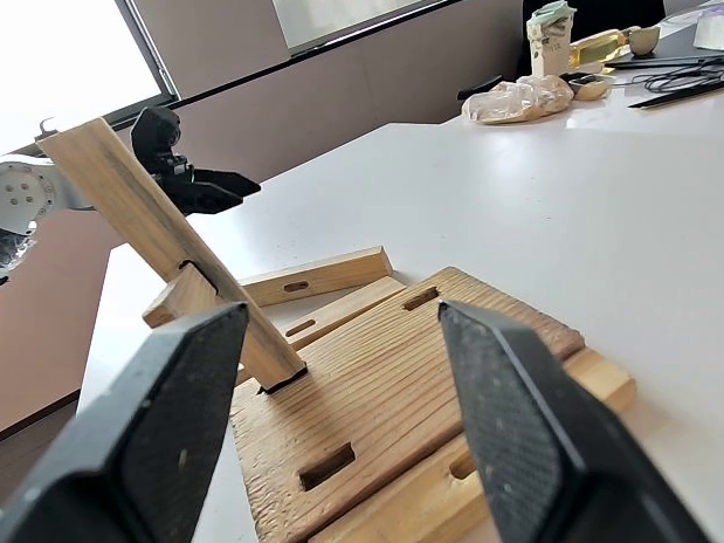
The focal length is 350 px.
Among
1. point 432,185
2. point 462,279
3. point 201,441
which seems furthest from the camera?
point 432,185

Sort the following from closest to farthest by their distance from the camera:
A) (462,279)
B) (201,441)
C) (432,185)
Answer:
(201,441) < (462,279) < (432,185)

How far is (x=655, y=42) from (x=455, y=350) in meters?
0.978

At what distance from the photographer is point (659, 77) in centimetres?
61.5

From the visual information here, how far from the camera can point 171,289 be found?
169mm

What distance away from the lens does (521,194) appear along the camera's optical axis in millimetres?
427

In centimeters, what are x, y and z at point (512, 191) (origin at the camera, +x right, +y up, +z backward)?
(18.4, 9.7, -44.2)

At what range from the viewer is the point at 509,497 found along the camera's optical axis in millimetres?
64

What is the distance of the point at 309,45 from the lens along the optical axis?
1.319 m

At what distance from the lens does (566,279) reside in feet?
0.931

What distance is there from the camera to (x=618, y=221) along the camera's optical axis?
12.74 inches

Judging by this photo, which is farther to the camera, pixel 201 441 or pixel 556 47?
pixel 556 47

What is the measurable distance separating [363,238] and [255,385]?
0.255m

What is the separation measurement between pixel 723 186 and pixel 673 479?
290 millimetres

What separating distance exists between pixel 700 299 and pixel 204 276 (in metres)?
0.311

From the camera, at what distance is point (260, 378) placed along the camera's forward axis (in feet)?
0.800

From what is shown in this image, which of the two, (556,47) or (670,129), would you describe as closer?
(670,129)

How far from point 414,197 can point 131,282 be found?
0.490 meters

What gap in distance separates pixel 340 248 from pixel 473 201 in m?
0.177

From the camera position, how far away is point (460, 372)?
0.292 ft

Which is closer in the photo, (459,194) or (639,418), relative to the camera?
(639,418)

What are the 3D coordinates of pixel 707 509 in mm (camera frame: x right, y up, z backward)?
(149, -103, -146)

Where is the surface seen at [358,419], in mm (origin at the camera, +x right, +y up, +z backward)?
(-2, -89, -209)
